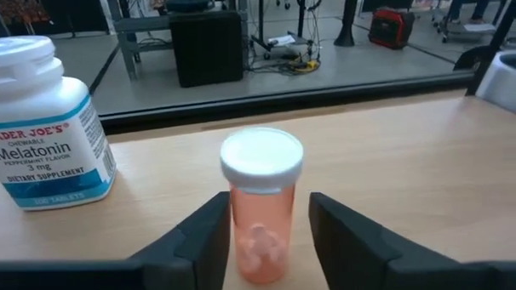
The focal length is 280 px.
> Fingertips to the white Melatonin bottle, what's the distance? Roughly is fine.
Close to 11 cm.
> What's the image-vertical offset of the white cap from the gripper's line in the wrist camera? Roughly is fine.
About 3 cm up.
